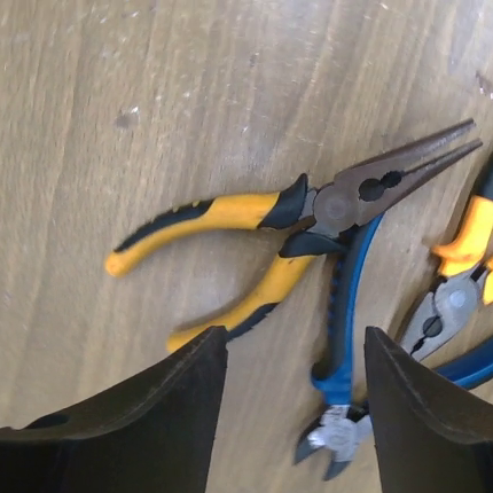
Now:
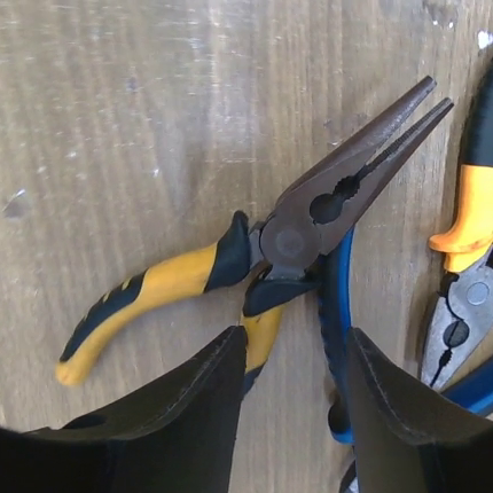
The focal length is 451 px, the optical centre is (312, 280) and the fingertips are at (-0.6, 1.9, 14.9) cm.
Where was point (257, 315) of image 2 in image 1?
[291, 258]
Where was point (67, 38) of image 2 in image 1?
[218, 11]
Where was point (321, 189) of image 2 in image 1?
[373, 174]
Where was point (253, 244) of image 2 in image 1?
[308, 201]
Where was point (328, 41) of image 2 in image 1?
[403, 78]
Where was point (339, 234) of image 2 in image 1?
[374, 213]
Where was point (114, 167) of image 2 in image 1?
[214, 115]
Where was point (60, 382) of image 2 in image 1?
[103, 270]
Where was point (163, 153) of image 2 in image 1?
[256, 116]
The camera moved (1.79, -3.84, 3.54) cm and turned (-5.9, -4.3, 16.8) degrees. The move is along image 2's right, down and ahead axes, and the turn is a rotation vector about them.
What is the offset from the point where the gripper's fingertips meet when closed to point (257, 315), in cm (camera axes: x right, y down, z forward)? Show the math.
Same point in image 1: (291, 258)
Lens distortion: small
With the camera's turn undone = (291, 258) rotated by (5.9, 4.3, -16.8) degrees = (312, 214)
Disparity in y = 214 − 315 = -101 px
Pixels from centre = 214 − 280 = -66 px
Depth = (focal length × move down − pixels from centre × move ahead) ÷ disparity = (451 × (-3.84) − (-66) × 3.54) ÷ (-101) = (-1731.84 − (-233.64)) ÷ (-101) = -1498.2 ÷ (-101) = 14.8 cm
Right of the camera = (x − centre x) × depth ÷ focal length = (257 − 312) × 14.8 ÷ 451 = -1.8 cm
Down from the camera = (y − centre y) × depth ÷ focal length = (315 − 280) × 14.8 ÷ 451 = 1.1 cm
From the fingertips = (right, down, depth) − fingertips = (-1.8, 1.1, 14.8) − (-0.6, 1.9, 14.9) = (-1.2, -0.8, -0.1) cm
Would the fingertips close on that exact spot? maybe
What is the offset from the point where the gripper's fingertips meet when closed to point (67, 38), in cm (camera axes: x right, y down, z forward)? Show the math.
Same point in image 1: (218, 11)
Lens distortion: small
With the camera's turn undone = (218, 11) rotated by (5.9, 4.3, -16.8) degrees = (164, -13)
Disparity in x = 164 − 67 = 97 px
Pixels from centre = 164 − 312 = -148 px
Depth = (focal length × move right − pixels from centre × move ahead) ÷ disparity = (451 × 1.79 − (-148) × 3.54) ÷ 97 = (807.29 − (-523.92)) ÷ 97 = 1331.21 ÷ 97 = 13.7 cm
Right of the camera ≈ -7.6 cm
Down from the camera ≈ -7.5 cm
From the fingertips = (right, down, depth) − fingertips = (-7.6, -7.5, 13.7) − (-0.6, 1.9, 14.9) = (-7.0, -9.4, -1.2) cm
Would the fingertips close on that exact spot? no
